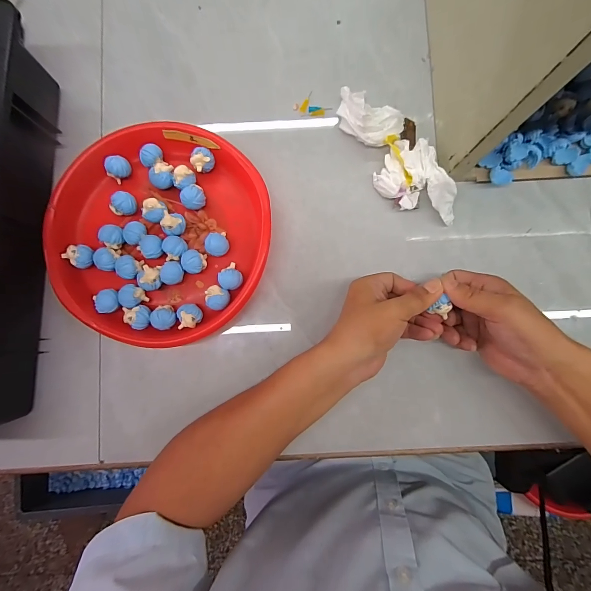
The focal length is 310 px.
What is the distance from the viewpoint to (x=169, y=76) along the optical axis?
404 millimetres

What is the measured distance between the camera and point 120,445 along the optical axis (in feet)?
1.192

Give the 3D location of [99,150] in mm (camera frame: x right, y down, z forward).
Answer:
(-226, -167, 360)

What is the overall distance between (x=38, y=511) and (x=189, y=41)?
4.468ft

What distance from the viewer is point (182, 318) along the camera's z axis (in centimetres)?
35.0

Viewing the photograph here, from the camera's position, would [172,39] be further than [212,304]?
Yes

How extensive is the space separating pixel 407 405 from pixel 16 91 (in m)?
0.536

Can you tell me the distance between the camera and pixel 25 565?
3.323 feet

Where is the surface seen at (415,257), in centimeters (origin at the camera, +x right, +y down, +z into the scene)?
(14.7, -4.6, 38.3)

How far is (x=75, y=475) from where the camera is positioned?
1.039 m

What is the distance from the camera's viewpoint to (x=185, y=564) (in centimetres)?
25.6

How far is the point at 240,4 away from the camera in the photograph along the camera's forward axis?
1.345ft

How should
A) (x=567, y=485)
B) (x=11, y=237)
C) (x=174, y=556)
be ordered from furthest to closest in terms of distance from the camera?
(x=567, y=485) > (x=11, y=237) > (x=174, y=556)

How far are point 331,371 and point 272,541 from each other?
0.613 ft

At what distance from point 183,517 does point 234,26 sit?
22.26 inches

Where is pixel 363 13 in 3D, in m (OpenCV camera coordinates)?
(0.088, -0.366, 0.405)

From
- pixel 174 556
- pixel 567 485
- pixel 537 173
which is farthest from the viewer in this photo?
pixel 567 485

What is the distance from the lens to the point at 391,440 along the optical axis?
1.170 ft

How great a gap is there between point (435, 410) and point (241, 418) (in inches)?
8.87

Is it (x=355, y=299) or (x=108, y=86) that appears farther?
(x=108, y=86)

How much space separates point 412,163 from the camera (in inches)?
14.19

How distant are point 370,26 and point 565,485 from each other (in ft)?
2.751
